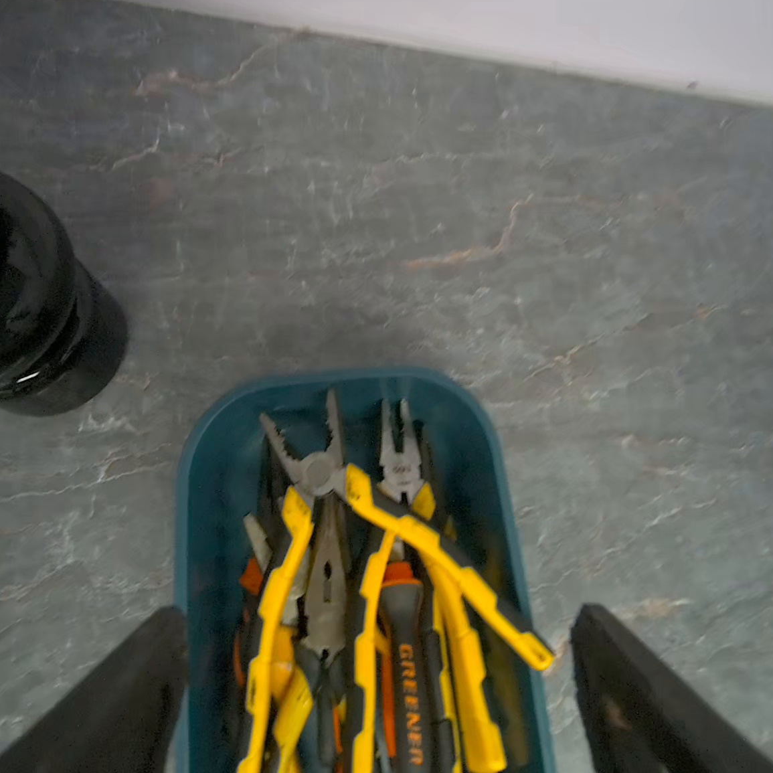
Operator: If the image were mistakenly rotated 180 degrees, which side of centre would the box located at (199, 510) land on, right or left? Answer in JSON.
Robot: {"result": "right"}
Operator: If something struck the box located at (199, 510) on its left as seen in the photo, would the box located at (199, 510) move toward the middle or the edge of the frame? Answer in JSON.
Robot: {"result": "the middle"}
